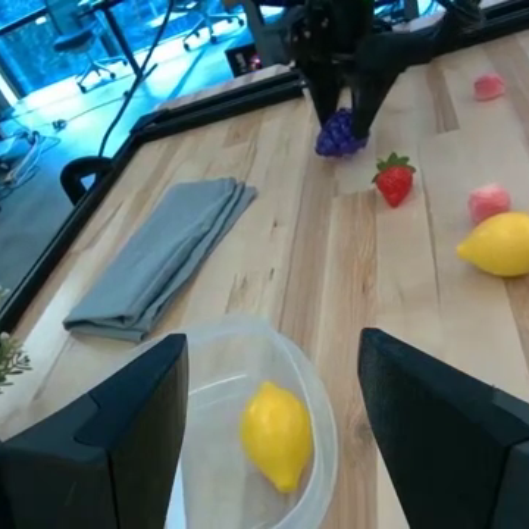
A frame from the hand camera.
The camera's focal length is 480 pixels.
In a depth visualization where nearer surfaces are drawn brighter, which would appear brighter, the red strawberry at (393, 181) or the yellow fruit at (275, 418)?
the yellow fruit
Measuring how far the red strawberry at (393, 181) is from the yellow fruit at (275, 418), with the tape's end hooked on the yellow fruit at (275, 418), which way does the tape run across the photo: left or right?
right
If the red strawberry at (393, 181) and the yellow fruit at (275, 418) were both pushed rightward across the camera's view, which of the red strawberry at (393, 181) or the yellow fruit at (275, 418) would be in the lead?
the red strawberry
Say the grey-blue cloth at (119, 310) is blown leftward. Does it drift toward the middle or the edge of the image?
the edge
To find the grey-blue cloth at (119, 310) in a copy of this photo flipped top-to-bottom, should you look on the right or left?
left
